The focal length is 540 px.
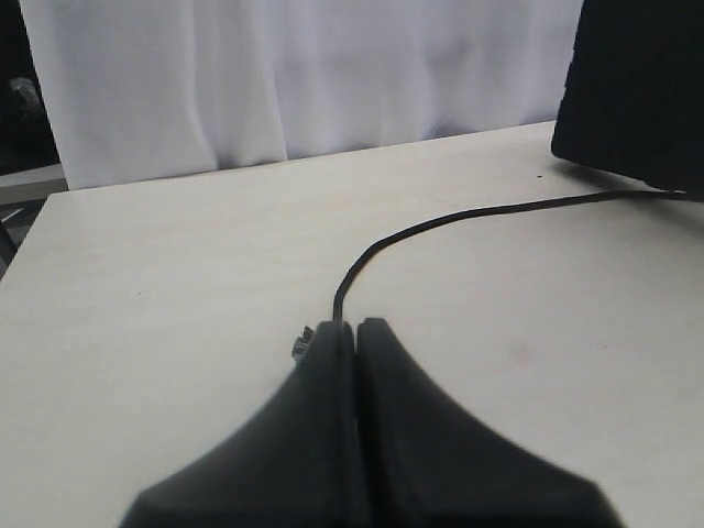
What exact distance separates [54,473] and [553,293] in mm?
362

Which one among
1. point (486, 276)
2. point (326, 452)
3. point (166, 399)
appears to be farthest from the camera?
point (486, 276)

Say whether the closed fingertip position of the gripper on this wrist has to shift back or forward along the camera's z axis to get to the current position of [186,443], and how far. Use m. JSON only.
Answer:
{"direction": "forward", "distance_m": 0.210}

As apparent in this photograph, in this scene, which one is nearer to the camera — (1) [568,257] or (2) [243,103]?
(1) [568,257]

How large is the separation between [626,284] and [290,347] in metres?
0.267

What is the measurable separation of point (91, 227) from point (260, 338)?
0.887 ft

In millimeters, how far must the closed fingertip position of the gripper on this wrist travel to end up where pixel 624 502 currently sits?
237

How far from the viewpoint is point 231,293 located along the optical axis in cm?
45.5

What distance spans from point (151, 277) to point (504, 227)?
12.84 inches

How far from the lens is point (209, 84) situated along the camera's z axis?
60.4cm

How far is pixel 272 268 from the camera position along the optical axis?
48.0 cm

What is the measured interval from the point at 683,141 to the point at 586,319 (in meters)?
0.164

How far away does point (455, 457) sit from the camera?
0.209 ft

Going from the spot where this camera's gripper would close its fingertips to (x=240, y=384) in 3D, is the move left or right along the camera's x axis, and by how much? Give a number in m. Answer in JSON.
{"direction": "left", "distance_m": 0.076}

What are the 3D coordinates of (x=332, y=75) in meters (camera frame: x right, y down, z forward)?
(-0.020, -0.193, 0.637)

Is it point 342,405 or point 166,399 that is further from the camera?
point 166,399

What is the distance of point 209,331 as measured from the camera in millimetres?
415

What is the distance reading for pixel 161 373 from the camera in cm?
38.1

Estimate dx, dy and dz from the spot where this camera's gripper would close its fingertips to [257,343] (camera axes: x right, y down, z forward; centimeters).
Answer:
(-7.0, 4.5, 28.0)

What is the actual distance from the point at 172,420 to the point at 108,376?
0.071 meters

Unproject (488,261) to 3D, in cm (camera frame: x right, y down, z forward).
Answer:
(12.0, 1.9, 46.8)

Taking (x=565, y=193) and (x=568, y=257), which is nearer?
(x=568, y=257)

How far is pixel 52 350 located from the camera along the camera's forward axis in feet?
1.344

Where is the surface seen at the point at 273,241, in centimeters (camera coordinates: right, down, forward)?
(-7.4, 0.2, 51.9)

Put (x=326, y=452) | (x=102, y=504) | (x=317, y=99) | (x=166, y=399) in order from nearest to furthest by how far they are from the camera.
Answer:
(x=326, y=452) → (x=102, y=504) → (x=166, y=399) → (x=317, y=99)

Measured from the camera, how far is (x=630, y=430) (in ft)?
1.041

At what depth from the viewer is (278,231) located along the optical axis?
1.752 feet
